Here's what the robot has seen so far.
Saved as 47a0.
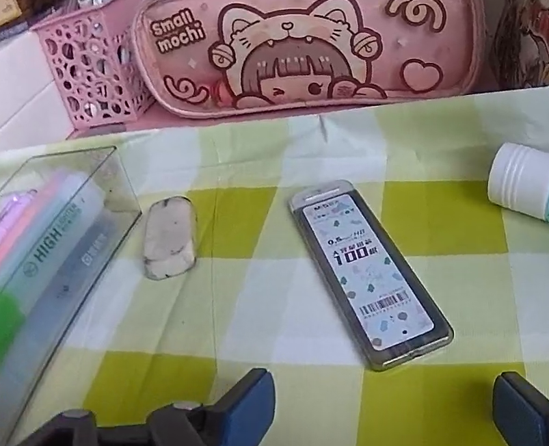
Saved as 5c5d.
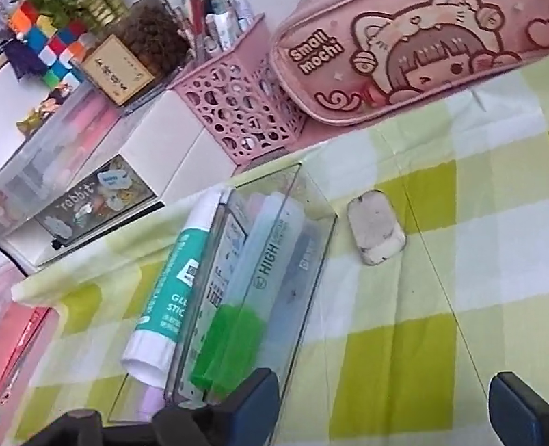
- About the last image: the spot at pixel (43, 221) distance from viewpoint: 17.8 inches
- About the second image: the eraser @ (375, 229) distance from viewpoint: 10.5 inches
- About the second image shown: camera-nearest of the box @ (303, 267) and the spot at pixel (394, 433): the spot at pixel (394, 433)
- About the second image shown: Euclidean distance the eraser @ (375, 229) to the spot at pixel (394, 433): 4.5 inches
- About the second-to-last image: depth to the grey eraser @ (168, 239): 9.6 inches
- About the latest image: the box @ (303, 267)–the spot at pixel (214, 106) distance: 8.3 inches
